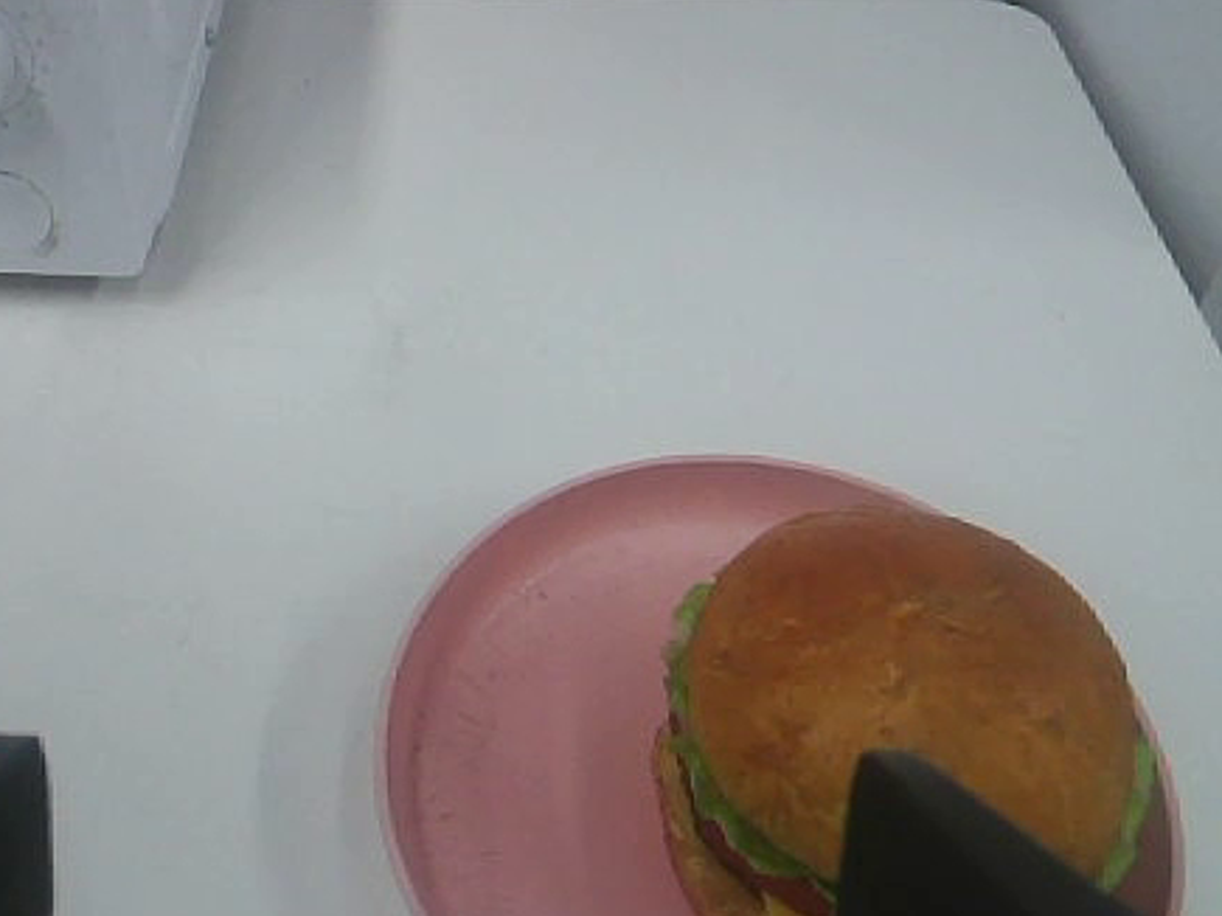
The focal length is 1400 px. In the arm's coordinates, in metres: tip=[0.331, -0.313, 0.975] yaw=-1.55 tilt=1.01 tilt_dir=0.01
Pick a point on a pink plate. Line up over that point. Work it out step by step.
Pink plate: at (518, 779)
Spot straight below the gripper: below the image
Gap right in the image ≈ 0.027 m
Gap up in the image ≈ 0.120 m
Image right, in the arm's axes = (cos(yaw), sin(yaw)) = (cos(-1.55), sin(-1.55)) = (0.021, -1.000)
Image up, in the arm's axes = (-sin(yaw), cos(yaw)) = (1.000, 0.021)
Move = gap right × image right + gap up × image up = 0.027 × (0.021, -1.000) + 0.120 × (1.000, 0.021) = (0.121, -0.024) m
Target = tip + move = (0.331, -0.313) + (0.121, -0.024) = (0.452, -0.337) m
Distance to move = √(0.121² + (-0.024)²) = 0.123 m
Lined up already (within 0.02 m)? 0.123 ≥ 0.02, so no
